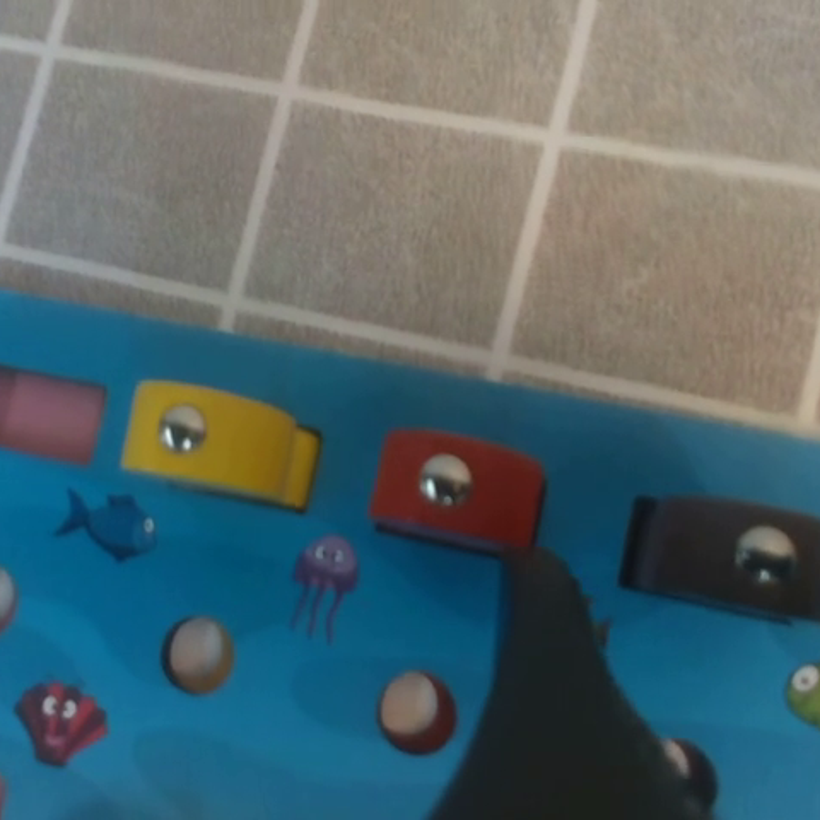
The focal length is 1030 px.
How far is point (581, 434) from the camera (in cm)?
16.1
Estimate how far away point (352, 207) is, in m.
0.180
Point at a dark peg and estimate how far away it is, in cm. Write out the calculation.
Location: (730, 556)
Edges: (722, 608), (742, 502)
Size in the image = sqrt((742 - 722)^2 + (608 - 502)^2) = 108 px
Actual size ≈ 1.4 cm
Distance from the camera = focal length * actual size / size in the image = 1030 * 1.4 / 108 = 13.4 cm
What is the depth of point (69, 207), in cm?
19.1
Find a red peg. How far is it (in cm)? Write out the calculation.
Location: (456, 489)
Edges: (378, 472), (541, 510)
Size in the image = sqrt((541 - 378)^2 + (510 - 472)^2) = 167 px
Actual size ≈ 2.3 cm
Distance from the camera = focal length * actual size / size in the image = 1030 * 2.3 / 167 = 14.2 cm
